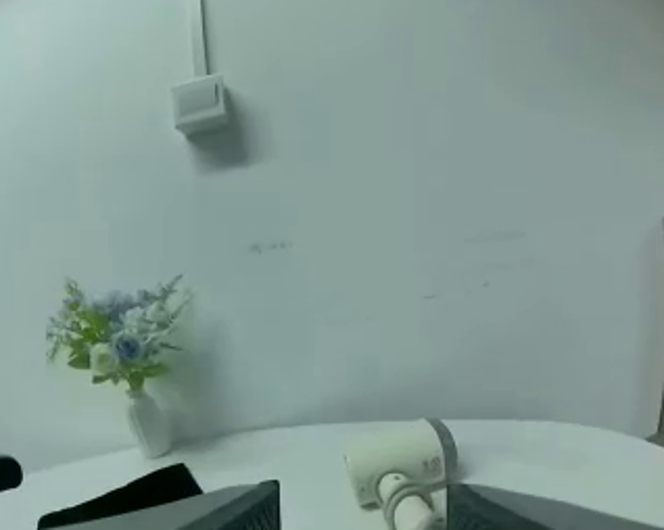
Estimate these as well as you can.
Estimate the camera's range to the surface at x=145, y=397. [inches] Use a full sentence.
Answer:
The camera is separated from the surface at x=145, y=397 by 19.3 inches.
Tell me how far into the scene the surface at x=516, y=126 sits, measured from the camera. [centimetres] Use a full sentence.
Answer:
The camera is separated from the surface at x=516, y=126 by 59.3 centimetres.
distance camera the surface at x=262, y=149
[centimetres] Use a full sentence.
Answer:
The camera sees the surface at x=262, y=149 at a depth of 55.9 centimetres.
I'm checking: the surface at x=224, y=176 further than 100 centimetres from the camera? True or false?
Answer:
false
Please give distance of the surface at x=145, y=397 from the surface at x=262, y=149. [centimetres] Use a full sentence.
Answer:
The real-world distance between the surface at x=145, y=397 and the surface at x=262, y=149 is approximately 49.0 centimetres.
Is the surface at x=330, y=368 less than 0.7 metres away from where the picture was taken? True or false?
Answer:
true
